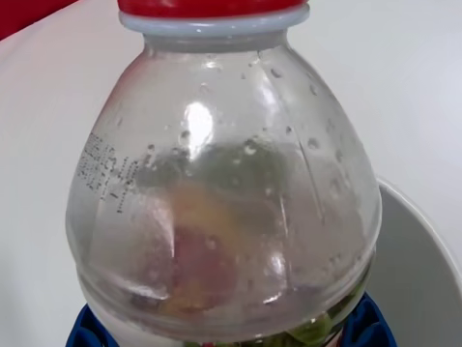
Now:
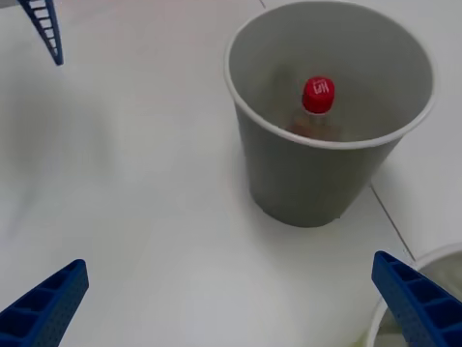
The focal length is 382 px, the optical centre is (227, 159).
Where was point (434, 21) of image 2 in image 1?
[399, 17]
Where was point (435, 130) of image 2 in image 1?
[432, 190]
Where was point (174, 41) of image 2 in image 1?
[74, 128]
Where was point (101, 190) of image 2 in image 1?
out of view
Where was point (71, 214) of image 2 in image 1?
out of view
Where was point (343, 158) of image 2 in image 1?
out of view
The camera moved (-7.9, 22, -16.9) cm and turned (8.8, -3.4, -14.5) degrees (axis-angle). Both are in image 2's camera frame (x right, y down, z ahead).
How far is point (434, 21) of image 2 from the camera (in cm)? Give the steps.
In image 1: (399, 17)
Lens distortion: small
Without the rotation = (399, 17) rotated by (-8.8, 3.4, 14.5) degrees = (443, 126)
Shift in y = 126 − 21 = 105 px
Pixels from centre = 126 − 159 = -33 px
Depth = (focal length × move down − pixels from centre × move ahead) / shift = (382 × 22 − (-33) × (-16.9)) / 105 = (8404 − 557.7) / 105 = 7846.3 / 105 = 74.7 cm
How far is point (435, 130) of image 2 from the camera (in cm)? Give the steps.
In image 1: (432, 190)
Lens distortion: small
Without the rotation = (432, 190) rotated by (-8.8, 3.4, 14.5) degrees = (447, 310)
Shift in y = 310 − 130 = 180 px
Pixels from centre = 310 − 159 = 151 px
Depth = (focal length × move down − pixels from centre × move ahead) / shift = (382 × 22 − 151 × (-16.9)) / 180 = (8404 − (-2551.9)) / 180 = 10955.9 / 180 = 60.9 cm
